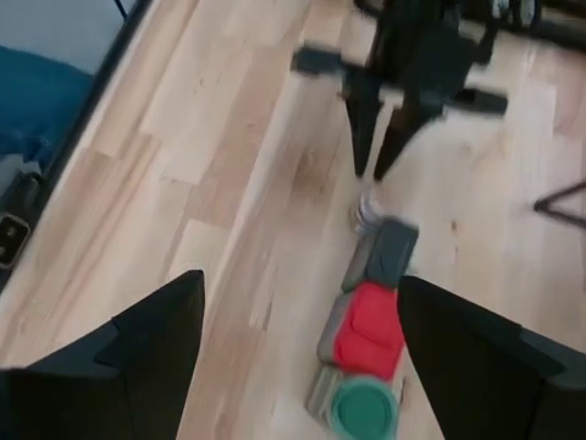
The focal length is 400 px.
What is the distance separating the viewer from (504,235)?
0.422m

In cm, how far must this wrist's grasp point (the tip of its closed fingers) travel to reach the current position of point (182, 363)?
3.9

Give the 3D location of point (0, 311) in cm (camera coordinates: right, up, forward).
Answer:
(-27.1, -8.4, 34.3)

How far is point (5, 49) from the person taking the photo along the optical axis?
569 mm

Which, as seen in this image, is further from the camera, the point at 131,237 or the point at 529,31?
the point at 529,31

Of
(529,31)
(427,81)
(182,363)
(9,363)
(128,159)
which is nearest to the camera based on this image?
(182,363)

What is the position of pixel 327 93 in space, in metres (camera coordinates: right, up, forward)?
(0.038, 0.144, 0.453)

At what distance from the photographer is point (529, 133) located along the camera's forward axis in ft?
1.523

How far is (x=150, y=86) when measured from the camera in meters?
0.432

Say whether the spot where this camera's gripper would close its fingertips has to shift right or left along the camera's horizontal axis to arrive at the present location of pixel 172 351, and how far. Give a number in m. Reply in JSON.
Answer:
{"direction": "left", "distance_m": 0.027}

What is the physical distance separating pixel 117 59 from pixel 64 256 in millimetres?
232

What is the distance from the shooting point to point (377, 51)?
31.8 centimetres

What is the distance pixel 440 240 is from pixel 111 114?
1.223 feet

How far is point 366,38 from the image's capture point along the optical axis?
0.483 m

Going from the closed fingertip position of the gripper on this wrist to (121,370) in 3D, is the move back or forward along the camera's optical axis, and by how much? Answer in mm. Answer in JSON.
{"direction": "back", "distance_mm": 53}

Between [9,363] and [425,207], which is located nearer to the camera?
[9,363]

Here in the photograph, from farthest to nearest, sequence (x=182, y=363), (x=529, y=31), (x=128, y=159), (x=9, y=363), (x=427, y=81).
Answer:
(x=529, y=31) > (x=128, y=159) > (x=9, y=363) > (x=427, y=81) > (x=182, y=363)

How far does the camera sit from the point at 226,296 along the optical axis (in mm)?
371

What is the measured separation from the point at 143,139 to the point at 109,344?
387 millimetres

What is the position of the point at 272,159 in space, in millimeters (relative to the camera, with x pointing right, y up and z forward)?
(-22, 64, 420)

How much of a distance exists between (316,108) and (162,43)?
0.196m

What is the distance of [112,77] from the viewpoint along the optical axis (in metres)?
0.431

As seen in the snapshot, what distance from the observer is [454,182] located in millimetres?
435

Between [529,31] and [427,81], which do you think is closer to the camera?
[427,81]

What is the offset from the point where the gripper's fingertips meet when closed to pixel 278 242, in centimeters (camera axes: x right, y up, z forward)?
(-1.8, -0.3, 28.4)

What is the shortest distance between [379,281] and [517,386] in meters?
0.245

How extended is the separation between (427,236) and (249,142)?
21.0cm
